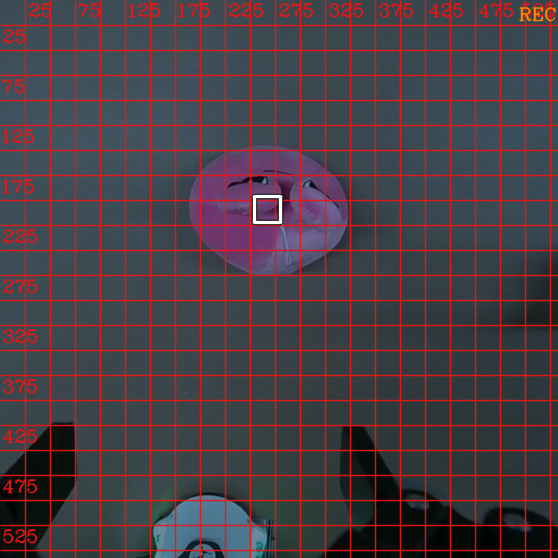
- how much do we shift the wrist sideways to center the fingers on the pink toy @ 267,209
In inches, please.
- Right 1.6 inches.
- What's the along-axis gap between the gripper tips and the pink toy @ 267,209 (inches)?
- 11.4 inches.
